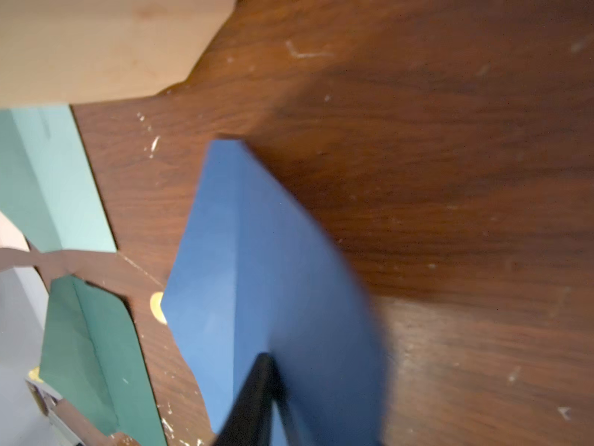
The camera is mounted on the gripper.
The distance from the camera to the spot at (x=32, y=151) is 194 mm.
Between the spot at (x=446, y=323) and the spot at (x=503, y=141), the one that comes first in depth is the spot at (x=503, y=141).
The estimated depth of the spot at (x=26, y=162) from the camera is 199 mm.
distance from the spot at (x=126, y=35) to the spot at (x=82, y=243) is roughly 194 mm
